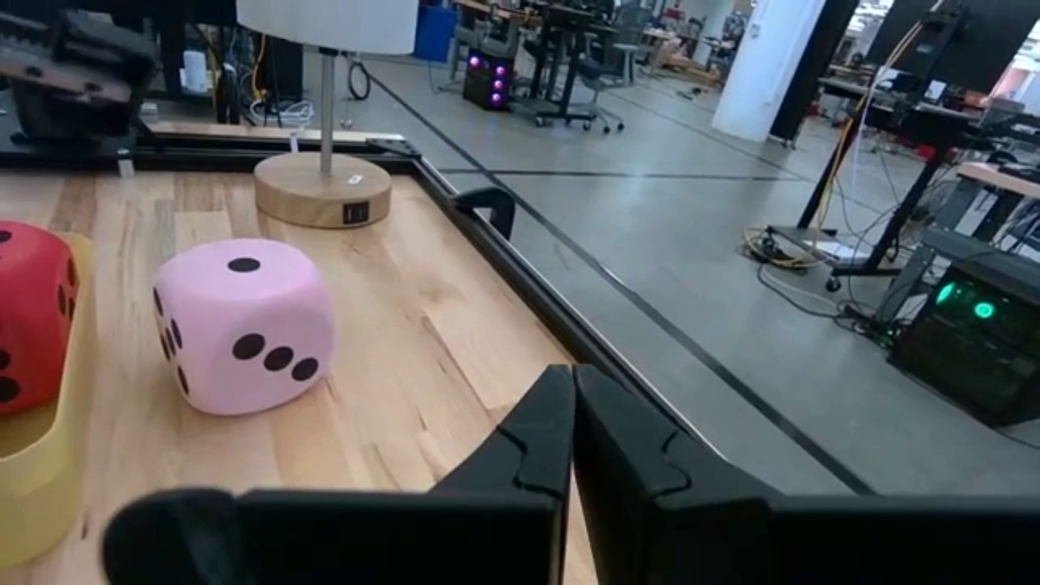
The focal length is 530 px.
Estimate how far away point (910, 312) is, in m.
2.577
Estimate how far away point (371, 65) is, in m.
5.527
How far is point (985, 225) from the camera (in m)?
2.344
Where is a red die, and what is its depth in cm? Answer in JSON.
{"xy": [38, 267], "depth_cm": 26.4}
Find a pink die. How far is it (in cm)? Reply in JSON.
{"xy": [244, 307], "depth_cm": 27.4}
